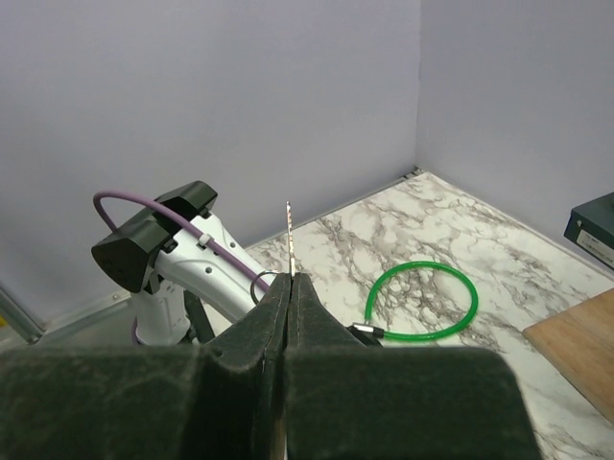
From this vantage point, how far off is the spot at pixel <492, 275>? It's 758 mm away.
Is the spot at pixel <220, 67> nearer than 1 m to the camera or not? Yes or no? Yes
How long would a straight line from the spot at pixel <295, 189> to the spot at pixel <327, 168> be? About 100 mm apart.
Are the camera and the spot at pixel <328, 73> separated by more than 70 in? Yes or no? No
